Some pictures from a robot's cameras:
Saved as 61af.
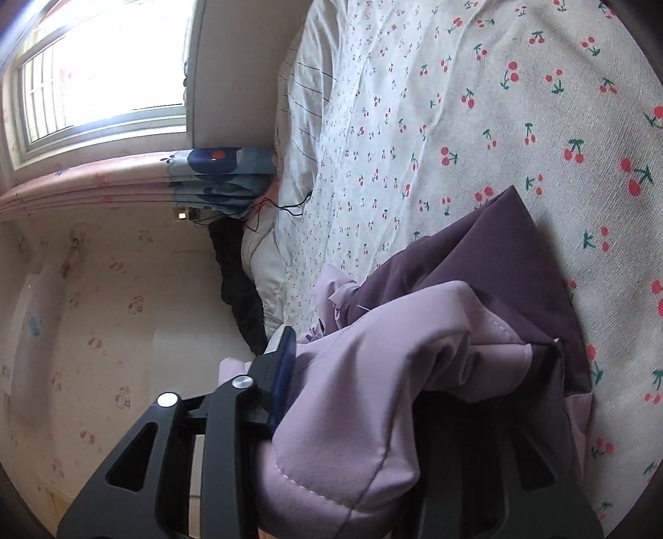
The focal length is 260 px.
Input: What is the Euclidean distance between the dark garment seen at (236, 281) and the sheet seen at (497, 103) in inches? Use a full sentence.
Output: Measured point to point, the dark garment seen at (236, 281) and the sheet seen at (497, 103) are 43.4in apart.
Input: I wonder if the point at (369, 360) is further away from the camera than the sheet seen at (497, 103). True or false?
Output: False.
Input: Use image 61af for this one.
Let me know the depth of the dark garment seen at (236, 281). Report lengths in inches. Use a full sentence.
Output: The dark garment seen at (236, 281) is at a depth of 42.2in.
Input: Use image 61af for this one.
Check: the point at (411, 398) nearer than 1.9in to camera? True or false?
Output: False.
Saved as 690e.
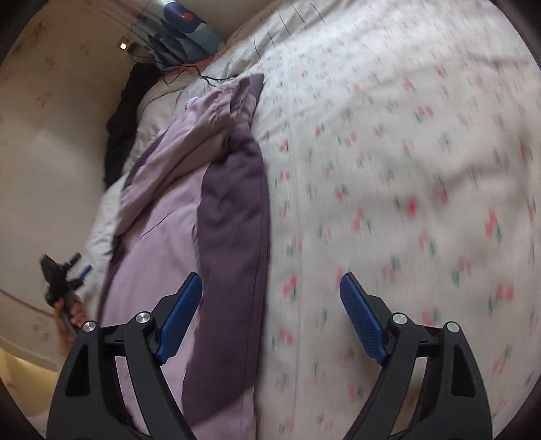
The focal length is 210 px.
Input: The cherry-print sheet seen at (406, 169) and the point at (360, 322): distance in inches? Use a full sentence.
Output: The real-world distance between the cherry-print sheet seen at (406, 169) and the point at (360, 322) is approximately 4.8in.
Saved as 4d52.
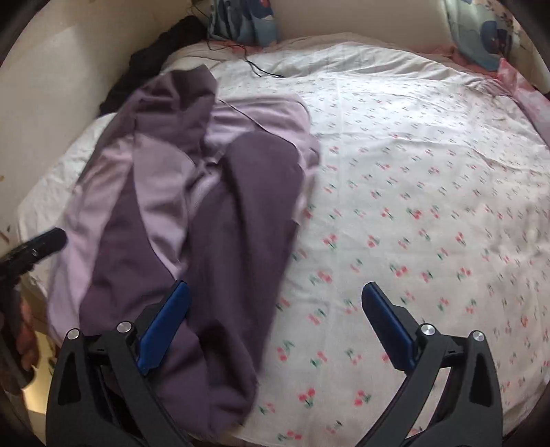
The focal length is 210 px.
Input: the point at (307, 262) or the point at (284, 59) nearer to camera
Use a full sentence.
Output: Of the point at (307, 262) and the point at (284, 59), the camera is closer to the point at (307, 262).
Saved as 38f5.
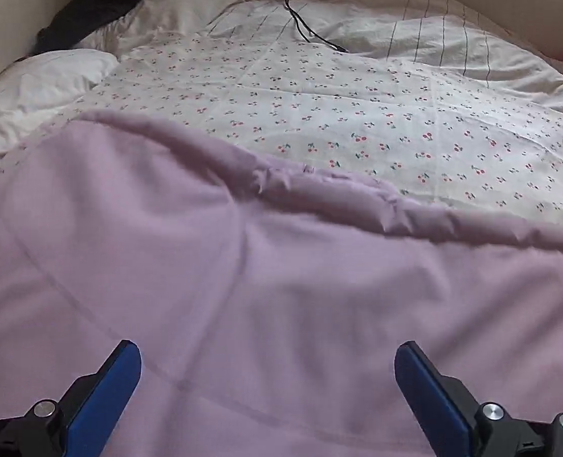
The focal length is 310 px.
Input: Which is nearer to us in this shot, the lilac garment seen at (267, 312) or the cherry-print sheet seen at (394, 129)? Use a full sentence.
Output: Of the lilac garment seen at (267, 312) and the cherry-print sheet seen at (394, 129), the lower depth value goes to the lilac garment.
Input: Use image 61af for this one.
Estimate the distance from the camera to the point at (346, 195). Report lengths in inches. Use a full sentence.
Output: The estimated depth of the point at (346, 195) from the camera is 15.4in.
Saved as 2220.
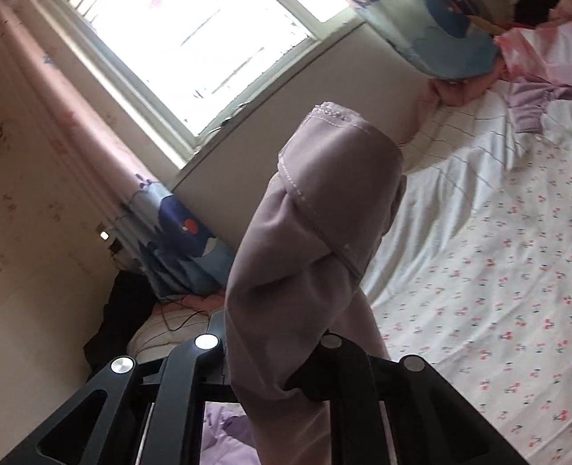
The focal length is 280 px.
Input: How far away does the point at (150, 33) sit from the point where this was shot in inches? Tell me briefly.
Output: The point at (150, 33) sits 32.2in from the camera.
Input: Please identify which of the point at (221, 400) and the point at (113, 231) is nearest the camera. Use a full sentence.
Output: Measured from the camera, the closer of the point at (221, 400) and the point at (113, 231) is the point at (221, 400).
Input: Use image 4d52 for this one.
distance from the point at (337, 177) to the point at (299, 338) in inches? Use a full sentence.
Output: The vector from the point at (337, 177) to the point at (299, 338) has a length of 6.8in.
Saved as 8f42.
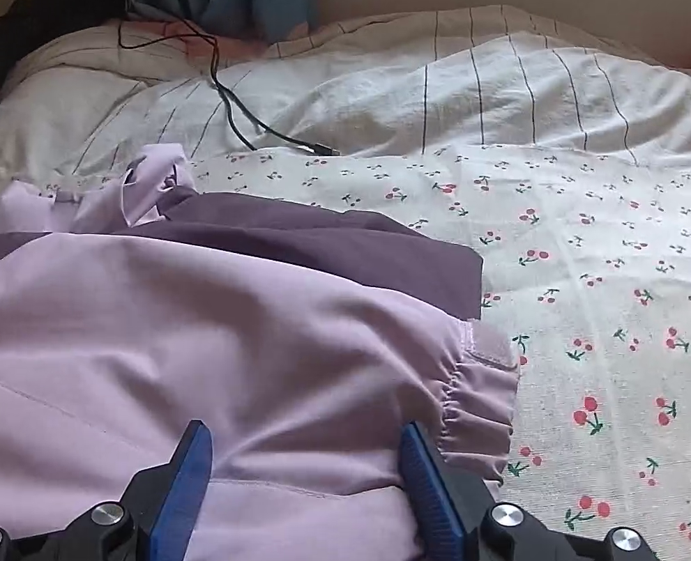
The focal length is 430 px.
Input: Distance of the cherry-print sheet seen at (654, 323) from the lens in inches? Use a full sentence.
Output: The range from the camera to the cherry-print sheet seen at (654, 323) is 7.2in.
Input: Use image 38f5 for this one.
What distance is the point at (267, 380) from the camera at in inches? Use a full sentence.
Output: From where the picture was taken, the point at (267, 380) is about 6.8in away.
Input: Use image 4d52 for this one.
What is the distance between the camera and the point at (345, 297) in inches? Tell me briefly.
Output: The point at (345, 297) is at a depth of 6.1in.
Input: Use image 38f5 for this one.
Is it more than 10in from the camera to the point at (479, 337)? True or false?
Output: False.
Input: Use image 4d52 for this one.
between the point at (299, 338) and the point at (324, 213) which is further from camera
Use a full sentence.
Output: In terms of distance to the camera, between the point at (299, 338) and the point at (324, 213) the larger belongs to the point at (324, 213).
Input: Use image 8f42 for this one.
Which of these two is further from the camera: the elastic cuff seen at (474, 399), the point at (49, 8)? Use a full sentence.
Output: Of the elastic cuff seen at (474, 399) and the point at (49, 8), the one sitting further away is the point at (49, 8).
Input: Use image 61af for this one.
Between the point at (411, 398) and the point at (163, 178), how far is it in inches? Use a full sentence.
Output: The point at (163, 178) and the point at (411, 398) sit about 44.9in from each other.
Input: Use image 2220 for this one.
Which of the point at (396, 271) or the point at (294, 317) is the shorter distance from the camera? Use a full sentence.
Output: For the point at (396, 271) versus the point at (294, 317), closer to the camera is the point at (294, 317).
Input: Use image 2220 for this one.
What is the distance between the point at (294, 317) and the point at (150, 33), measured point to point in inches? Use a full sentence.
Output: The actual distance between the point at (294, 317) and the point at (150, 33) is close to 49.4in.
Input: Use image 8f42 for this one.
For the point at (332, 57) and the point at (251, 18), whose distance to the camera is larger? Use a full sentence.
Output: Between the point at (332, 57) and the point at (251, 18), the object deeper in the scene is the point at (251, 18).
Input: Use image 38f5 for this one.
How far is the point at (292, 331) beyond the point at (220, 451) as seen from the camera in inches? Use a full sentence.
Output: From the viewpoint, the point at (292, 331) is farther than the point at (220, 451) by approximately 1.8in.
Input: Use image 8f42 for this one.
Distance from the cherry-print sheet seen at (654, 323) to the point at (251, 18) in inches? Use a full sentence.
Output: Measured point to point, the point at (251, 18) and the cherry-print sheet seen at (654, 323) are 29.2in apart.
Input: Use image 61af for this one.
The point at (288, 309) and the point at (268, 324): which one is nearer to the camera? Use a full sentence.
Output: Between the point at (268, 324) and the point at (288, 309), the nearer to the camera turns out to be the point at (288, 309).
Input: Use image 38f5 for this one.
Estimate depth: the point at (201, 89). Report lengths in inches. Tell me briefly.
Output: The depth of the point at (201, 89) is 16.9in.
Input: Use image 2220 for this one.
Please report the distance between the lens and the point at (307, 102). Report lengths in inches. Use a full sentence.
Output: The camera sees the point at (307, 102) at a depth of 31.8in.
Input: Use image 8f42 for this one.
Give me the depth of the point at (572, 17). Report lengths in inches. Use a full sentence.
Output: The point at (572, 17) has a depth from the camera of 24.1in.
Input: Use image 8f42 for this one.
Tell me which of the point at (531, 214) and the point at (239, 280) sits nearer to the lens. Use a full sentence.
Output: Depth-wise, of the point at (531, 214) and the point at (239, 280), the nearer is the point at (239, 280).
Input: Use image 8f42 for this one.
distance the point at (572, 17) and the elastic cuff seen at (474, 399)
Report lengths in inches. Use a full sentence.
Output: The point at (572, 17) and the elastic cuff seen at (474, 399) are 32.3in apart.
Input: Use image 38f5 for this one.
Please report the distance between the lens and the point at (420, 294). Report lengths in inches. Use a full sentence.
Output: From where the picture was taken, the point at (420, 294) is about 8.0in away.
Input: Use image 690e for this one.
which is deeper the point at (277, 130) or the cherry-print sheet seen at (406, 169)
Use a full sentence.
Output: Of the point at (277, 130) and the cherry-print sheet seen at (406, 169), the one with the larger depth is the point at (277, 130).
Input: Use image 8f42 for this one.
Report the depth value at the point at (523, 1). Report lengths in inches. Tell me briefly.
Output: Measured from the camera, the point at (523, 1) is 24.2in away.
